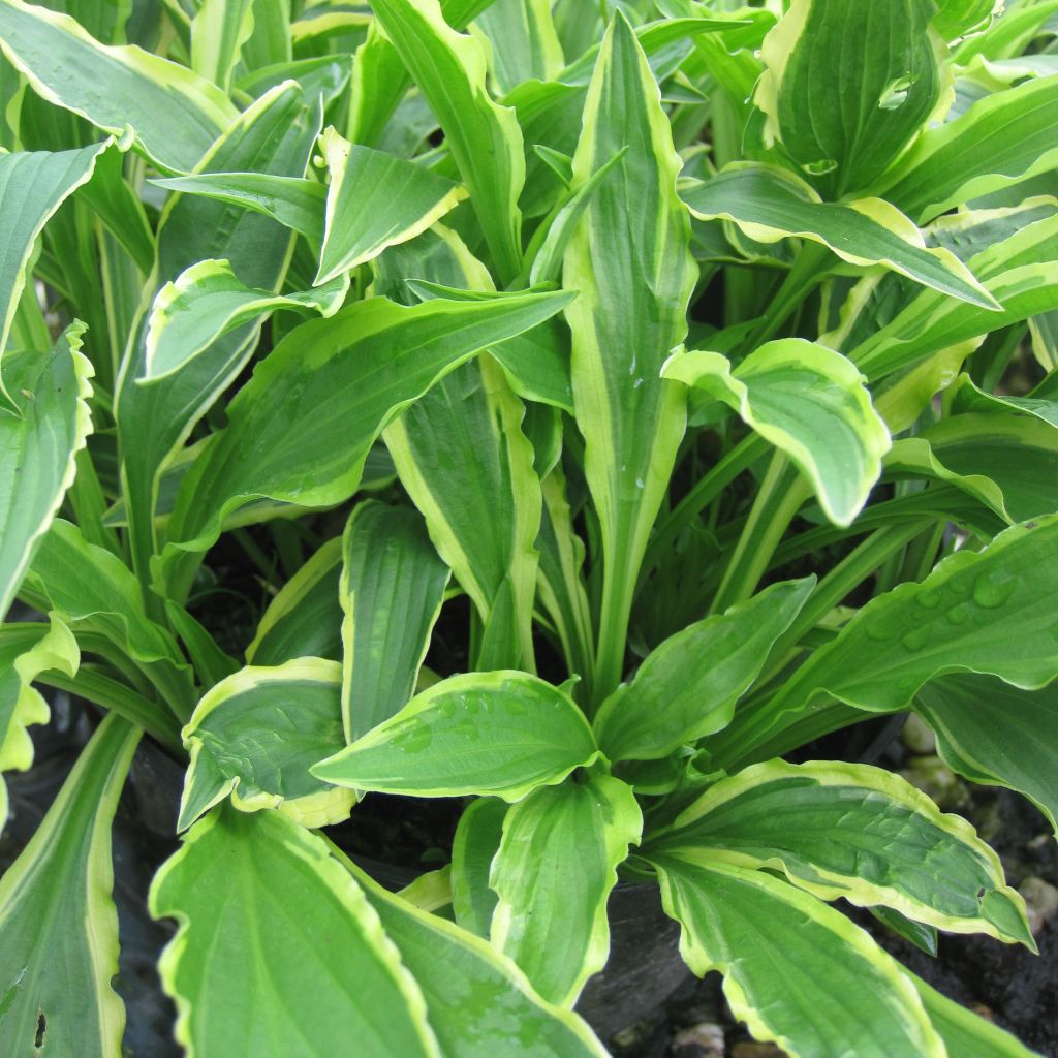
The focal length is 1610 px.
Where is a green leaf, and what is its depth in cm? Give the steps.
Location: (626, 319)
Edges: (611, 690), (626, 24)
Span in the image = √((626 − 611)² + (690 − 24)²) = 666 px
Real span ≈ 15.0 cm
Depth = focal length × real span ÷ span in the image = 1610 × 15.0 ÷ 666 = 36.3 cm
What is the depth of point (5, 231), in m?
0.325
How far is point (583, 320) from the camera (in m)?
0.359
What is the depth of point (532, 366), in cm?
35.9
